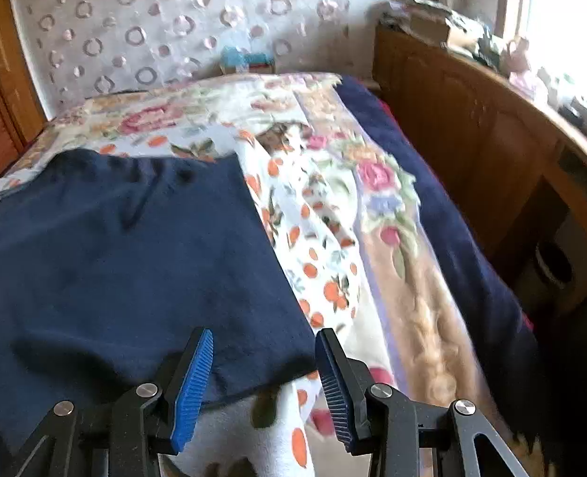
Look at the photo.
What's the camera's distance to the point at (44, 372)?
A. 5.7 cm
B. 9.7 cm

B

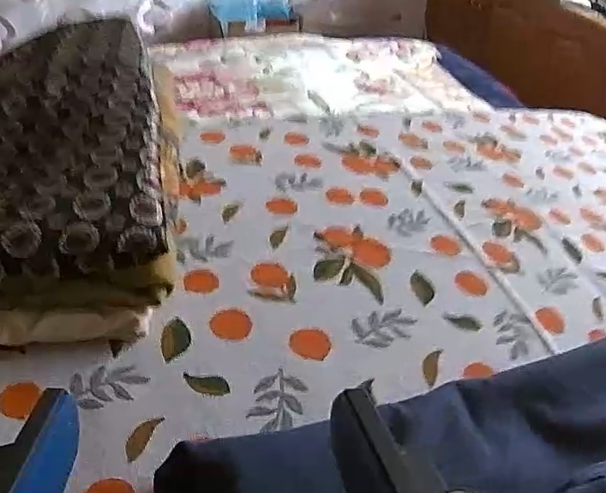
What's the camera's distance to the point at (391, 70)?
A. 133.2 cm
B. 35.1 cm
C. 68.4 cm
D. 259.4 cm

A

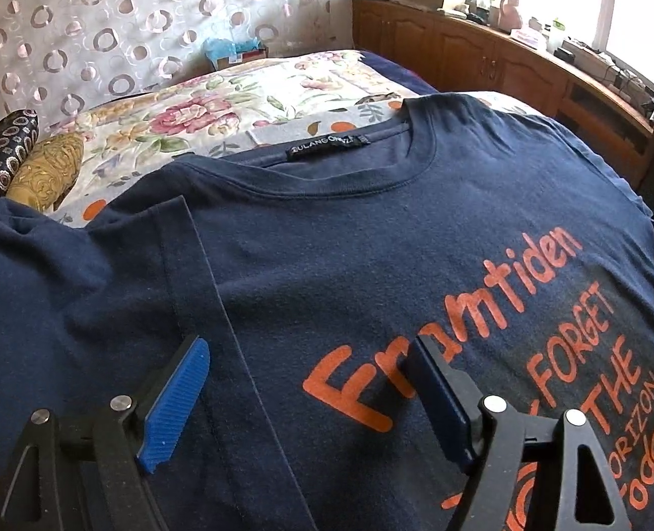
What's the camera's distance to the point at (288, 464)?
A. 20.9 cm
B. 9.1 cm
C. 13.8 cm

B

